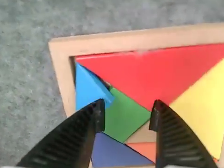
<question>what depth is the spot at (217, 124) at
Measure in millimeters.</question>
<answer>168 mm</answer>
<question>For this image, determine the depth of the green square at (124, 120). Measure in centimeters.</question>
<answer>16.1 cm</answer>
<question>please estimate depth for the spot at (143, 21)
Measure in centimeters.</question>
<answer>13.4 cm</answer>
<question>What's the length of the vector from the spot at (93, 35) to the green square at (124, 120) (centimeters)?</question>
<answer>6.8 cm</answer>
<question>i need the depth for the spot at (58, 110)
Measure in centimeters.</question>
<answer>16.6 cm</answer>
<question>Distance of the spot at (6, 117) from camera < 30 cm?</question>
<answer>yes</answer>
